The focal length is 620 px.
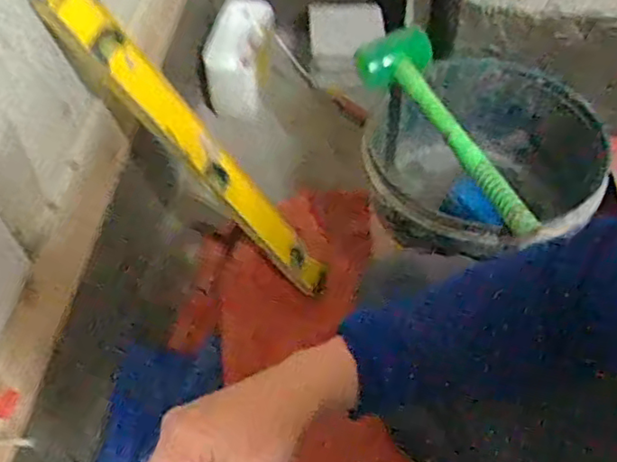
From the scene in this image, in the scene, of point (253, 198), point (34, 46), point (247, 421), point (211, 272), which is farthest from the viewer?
point (211, 272)

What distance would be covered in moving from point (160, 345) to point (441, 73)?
1.960ft

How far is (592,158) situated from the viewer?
0.988m

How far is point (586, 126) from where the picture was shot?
3.092 ft

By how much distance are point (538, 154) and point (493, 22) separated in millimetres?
239

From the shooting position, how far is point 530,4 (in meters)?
1.012

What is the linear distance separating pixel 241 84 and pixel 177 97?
0.515 m

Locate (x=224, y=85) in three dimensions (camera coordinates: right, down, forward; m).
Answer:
(-0.170, -0.294, 1.259)

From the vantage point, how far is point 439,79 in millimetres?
917

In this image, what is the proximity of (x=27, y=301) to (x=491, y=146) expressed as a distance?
71.8 centimetres

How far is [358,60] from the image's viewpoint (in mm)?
901

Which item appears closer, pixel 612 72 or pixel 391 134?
pixel 391 134

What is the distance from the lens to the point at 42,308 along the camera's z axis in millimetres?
656

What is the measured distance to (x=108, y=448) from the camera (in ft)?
2.826

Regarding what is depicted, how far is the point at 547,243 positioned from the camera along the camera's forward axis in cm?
75.0

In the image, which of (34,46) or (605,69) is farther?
(605,69)

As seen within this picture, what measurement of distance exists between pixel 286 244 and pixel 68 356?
0.358 m

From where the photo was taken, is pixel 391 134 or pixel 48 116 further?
pixel 391 134

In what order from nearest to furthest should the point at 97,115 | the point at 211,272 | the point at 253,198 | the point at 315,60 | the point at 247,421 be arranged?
the point at 247,421
the point at 97,115
the point at 253,198
the point at 211,272
the point at 315,60

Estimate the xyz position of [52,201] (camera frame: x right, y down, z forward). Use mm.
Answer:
(-278, -32, 678)

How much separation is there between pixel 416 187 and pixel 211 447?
717mm

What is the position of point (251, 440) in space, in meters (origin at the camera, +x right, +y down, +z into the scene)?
(-0.037, 0.134, 0.397)

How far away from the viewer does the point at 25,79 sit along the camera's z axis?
2.065ft
